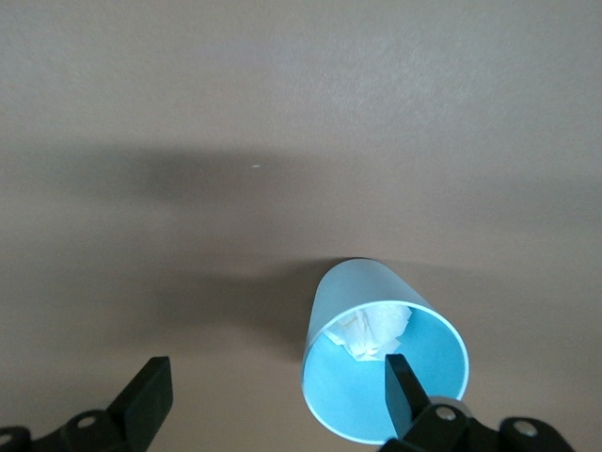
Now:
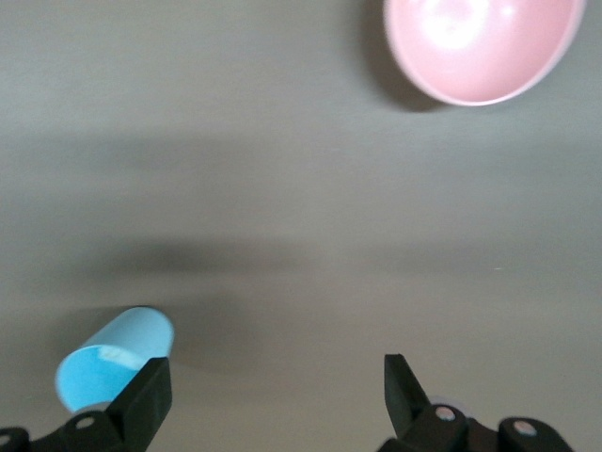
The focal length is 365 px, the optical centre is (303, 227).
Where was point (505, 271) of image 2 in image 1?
[264, 172]
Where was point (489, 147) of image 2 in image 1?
out of view
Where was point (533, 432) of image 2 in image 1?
on the gripper
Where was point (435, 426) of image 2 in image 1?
on the gripper
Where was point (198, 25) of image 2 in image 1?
out of view
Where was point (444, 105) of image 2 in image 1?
out of view
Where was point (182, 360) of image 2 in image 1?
out of view
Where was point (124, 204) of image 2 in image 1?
out of view
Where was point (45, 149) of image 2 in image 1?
out of view
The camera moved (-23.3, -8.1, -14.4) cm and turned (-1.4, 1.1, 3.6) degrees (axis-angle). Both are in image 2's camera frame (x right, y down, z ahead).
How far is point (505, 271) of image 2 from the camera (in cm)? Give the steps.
Same point in image 1: (264, 172)
Lens distortion: small
Without the rotation = (264, 172) rotated by (1.4, -1.1, -3.6) degrees = (253, 166)
Disparity in x = 253 - 505 = -252 px
Pixels from centre = 253 - 303 = -50 px
Depth = (focal length * move right - pixels from centre * move ahead) / disparity = (365 * (-23.3) - (-50) * (-14.4)) / (-252) = (-8504.5 - 720) / (-252) = -9224.5 / (-252) = 36.6 cm
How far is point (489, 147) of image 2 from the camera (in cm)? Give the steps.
Same point in image 1: out of view, so can't triangulate
Depth ≈ 32.8 cm
